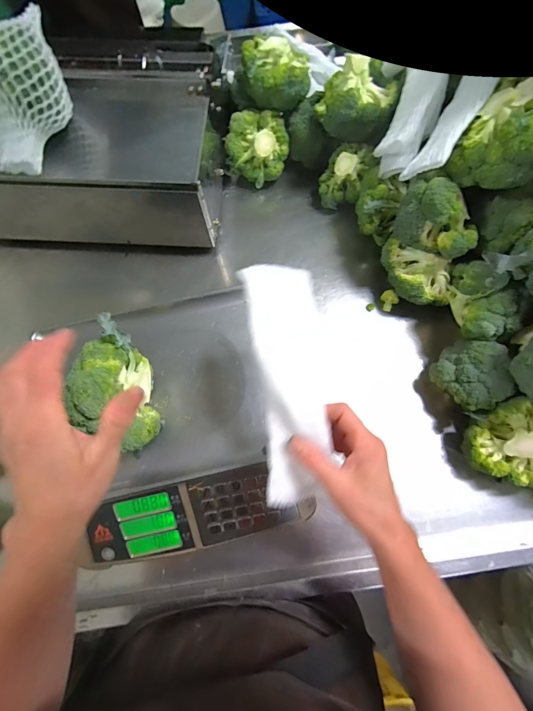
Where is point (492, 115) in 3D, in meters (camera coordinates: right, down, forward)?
(0.277, -0.293, 0.395)

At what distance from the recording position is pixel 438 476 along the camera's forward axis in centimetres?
56.6

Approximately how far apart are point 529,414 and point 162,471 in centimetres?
50.4

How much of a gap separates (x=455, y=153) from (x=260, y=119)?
372 millimetres

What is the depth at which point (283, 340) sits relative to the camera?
296 millimetres

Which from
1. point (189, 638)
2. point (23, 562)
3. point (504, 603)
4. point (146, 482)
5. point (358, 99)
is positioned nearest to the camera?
point (23, 562)

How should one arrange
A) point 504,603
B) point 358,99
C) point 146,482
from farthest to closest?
point 504,603
point 358,99
point 146,482

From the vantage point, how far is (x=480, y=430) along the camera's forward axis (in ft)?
1.52

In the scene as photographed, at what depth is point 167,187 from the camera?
476mm

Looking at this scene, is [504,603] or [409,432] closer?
[409,432]

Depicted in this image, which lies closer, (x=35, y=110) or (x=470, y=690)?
(x=470, y=690)

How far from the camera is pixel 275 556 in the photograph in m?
0.51

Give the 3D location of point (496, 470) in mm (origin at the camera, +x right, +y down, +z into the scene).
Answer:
(318, 159, 446)

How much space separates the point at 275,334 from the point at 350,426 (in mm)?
109

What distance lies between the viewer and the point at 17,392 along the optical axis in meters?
0.23

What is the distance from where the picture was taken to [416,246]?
502 millimetres

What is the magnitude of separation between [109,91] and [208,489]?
2.145 ft

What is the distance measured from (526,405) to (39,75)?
2.584ft

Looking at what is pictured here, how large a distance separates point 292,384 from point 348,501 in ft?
0.36

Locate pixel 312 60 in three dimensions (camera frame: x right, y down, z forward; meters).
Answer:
(0.092, -0.591, 0.645)

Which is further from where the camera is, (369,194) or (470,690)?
(369,194)

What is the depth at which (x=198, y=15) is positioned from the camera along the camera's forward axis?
2.03m

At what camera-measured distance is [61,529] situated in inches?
9.13
